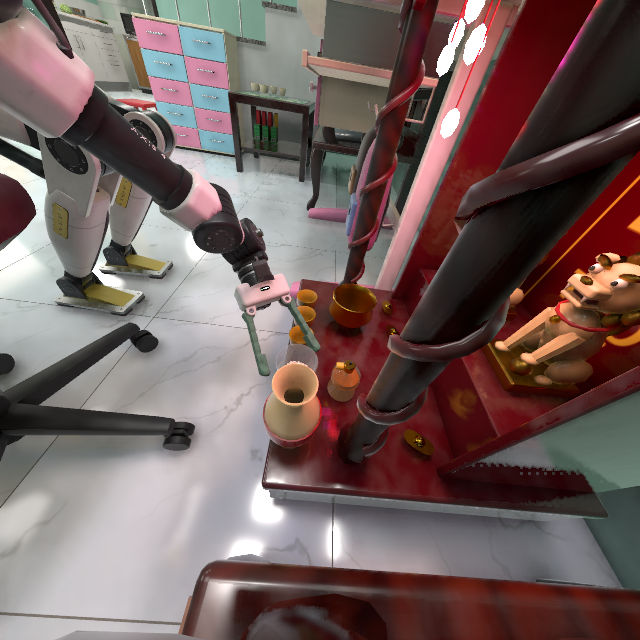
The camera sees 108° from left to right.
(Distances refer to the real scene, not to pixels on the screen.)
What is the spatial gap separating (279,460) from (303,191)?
190.5 centimetres

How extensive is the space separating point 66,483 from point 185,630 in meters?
0.495

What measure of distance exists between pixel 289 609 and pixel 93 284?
995mm

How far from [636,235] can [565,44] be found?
1.082 feet

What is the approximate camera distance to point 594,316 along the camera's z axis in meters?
0.314

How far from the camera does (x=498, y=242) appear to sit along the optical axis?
12.0cm

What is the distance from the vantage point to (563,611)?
0.188 metres

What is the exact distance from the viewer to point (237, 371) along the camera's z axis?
0.655 m

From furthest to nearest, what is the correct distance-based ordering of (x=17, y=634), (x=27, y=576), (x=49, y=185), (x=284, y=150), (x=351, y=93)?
1. (x=284, y=150)
2. (x=351, y=93)
3. (x=49, y=185)
4. (x=27, y=576)
5. (x=17, y=634)

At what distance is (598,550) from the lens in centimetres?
47.4

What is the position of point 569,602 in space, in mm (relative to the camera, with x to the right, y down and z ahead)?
(209, 236, 193)

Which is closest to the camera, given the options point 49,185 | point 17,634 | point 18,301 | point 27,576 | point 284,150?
point 17,634

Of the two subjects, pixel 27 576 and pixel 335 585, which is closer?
pixel 335 585

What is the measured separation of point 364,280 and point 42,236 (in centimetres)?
140.4

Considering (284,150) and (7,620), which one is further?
(284,150)

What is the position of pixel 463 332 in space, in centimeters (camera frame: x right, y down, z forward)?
(9.9, 0.9, 15.9)

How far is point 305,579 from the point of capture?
0.184 m

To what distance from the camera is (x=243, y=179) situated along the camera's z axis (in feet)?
6.051

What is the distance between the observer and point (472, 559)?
0.440m

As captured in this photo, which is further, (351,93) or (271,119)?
(271,119)

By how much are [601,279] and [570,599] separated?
33.6 cm

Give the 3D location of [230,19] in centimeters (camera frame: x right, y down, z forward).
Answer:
(-90.7, -304.6, 233.4)

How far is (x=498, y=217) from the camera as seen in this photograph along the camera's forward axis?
0.116 m
